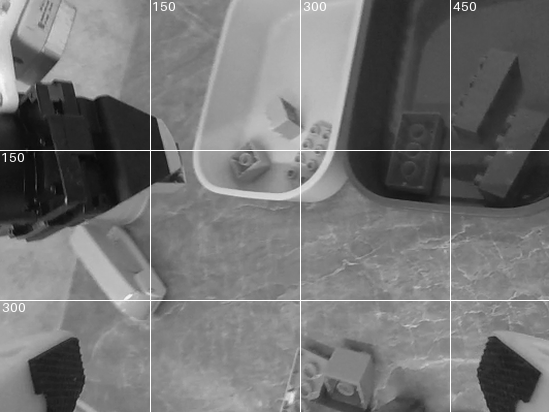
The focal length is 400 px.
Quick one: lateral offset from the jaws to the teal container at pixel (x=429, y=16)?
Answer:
139 millimeters right
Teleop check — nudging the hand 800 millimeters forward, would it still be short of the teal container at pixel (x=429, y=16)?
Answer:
No
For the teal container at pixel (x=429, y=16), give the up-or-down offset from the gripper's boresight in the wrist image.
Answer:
62 millimeters up
